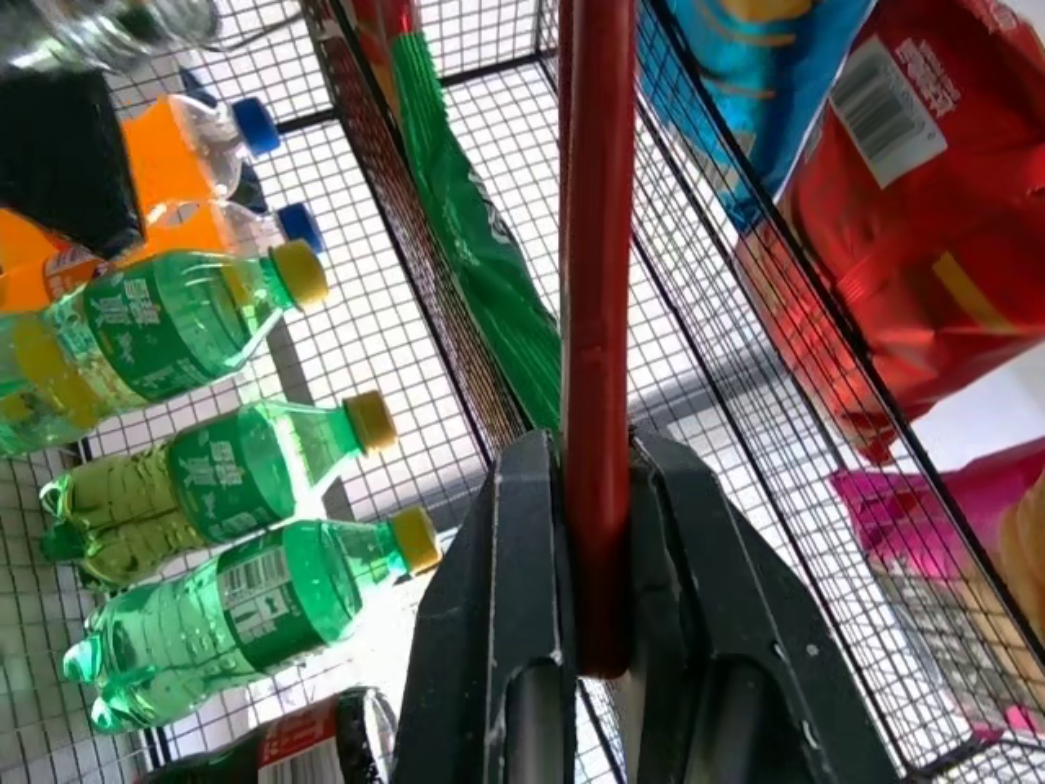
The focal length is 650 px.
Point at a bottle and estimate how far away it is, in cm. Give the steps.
Location: (168, 644)
Edge pixels: (225, 551), (281, 668)
Size in pixels = sqrt((281 - 225)**2 + (668 - 551)**2) = 130 px
Actual size ~ 5.7 cm
Depth = focal length * actual size / size in pixels = 650 * 5.7 / 130 = 28.5 cm
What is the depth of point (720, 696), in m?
0.059
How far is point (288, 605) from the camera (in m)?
0.270
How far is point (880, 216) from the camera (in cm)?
23.1
